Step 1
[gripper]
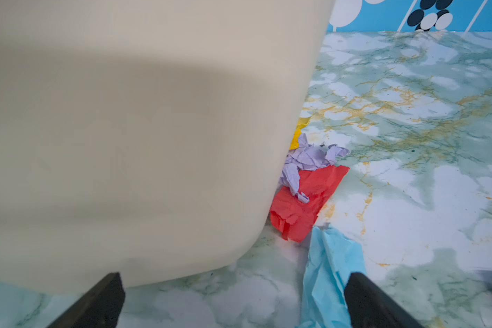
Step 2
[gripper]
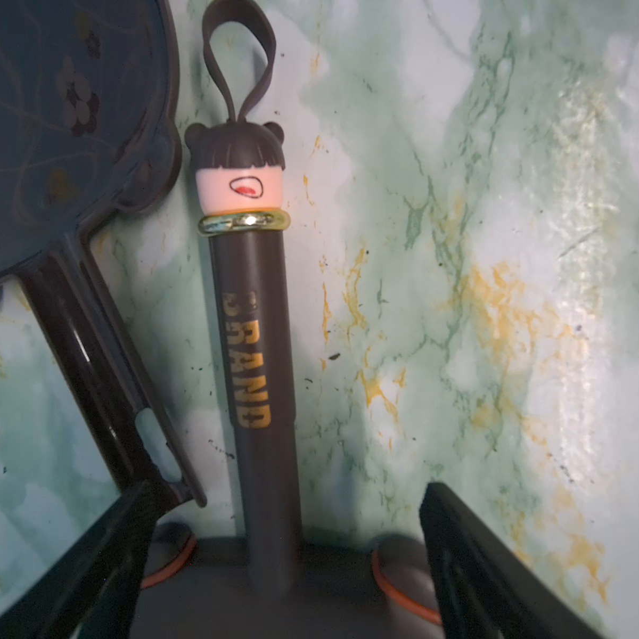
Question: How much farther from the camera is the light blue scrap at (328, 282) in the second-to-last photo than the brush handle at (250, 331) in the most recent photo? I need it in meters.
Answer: 0.040 m

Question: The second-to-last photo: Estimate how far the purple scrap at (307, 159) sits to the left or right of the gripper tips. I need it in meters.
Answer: 0.070 m to the right

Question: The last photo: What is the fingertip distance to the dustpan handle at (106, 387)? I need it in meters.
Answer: 0.083 m

